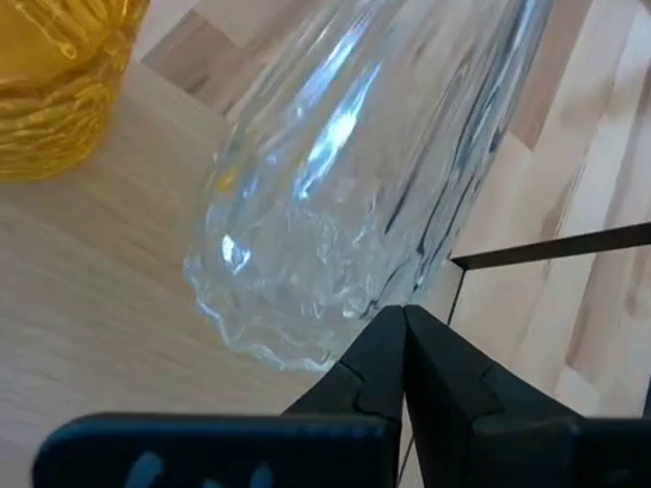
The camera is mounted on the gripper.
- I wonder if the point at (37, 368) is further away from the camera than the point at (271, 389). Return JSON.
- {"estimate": false}
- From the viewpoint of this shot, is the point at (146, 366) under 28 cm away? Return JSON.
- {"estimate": true}
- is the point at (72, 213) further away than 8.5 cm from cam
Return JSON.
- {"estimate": true}
